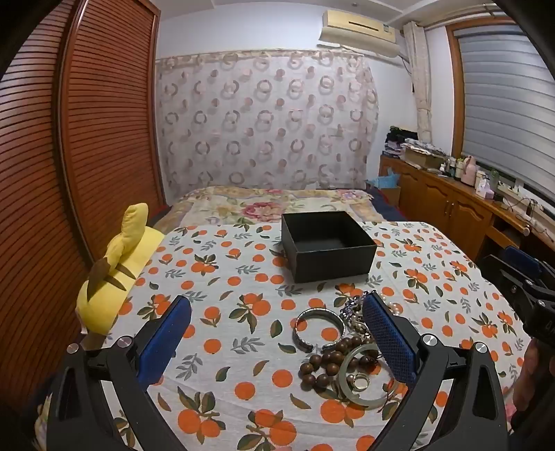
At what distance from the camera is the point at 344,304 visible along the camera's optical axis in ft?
0.896

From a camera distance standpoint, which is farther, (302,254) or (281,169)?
(281,169)

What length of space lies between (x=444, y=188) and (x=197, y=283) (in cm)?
173.3

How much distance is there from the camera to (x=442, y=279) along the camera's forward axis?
299 mm

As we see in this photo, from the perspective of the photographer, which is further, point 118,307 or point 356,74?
point 356,74

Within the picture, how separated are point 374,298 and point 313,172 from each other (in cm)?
223.2

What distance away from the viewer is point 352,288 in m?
0.301

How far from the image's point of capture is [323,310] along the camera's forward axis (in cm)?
25.6

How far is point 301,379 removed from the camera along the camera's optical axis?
18.3 cm

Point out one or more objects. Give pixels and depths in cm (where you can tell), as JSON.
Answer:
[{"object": "brown slatted wardrobe", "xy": [87, 139]}, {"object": "yellow plush toy", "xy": [114, 267], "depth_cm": 41.7}, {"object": "orange-print cloth", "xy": [243, 278], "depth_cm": 32.2}, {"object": "pale green jade bangle", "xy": [344, 384]}, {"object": "silver cuff bangle", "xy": [317, 330]}]

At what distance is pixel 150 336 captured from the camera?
0.219 ft

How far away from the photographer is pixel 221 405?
153mm

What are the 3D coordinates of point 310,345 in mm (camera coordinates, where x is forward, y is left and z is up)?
(213, -37, -120)

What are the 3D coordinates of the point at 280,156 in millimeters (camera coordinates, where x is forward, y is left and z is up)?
(2087, -30, 815)

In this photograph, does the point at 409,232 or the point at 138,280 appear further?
the point at 409,232

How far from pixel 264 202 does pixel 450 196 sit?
4.522ft

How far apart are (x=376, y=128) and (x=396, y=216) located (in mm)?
1358

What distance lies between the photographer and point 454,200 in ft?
3.736
